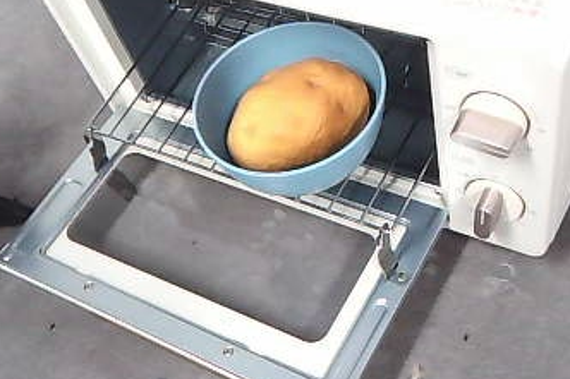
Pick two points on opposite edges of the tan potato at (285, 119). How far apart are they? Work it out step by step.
Real size ≈ 9.2 cm
Endpoints: (228, 148), (365, 80)
Size in pixels = √((365 - 228)² + (148 - 80)²) = 153 px
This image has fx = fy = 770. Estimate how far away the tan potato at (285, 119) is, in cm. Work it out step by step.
Depth = focal length · real size / size in pixels = 770 · 9.2 / 153 = 46.3 cm
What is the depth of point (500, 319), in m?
0.508
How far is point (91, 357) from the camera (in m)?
0.560
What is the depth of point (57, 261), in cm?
56.3
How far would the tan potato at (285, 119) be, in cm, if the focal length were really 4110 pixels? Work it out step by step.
Depth = focal length · real size / size in pixels = 4110 · 9.2 / 153 = 247.1 cm
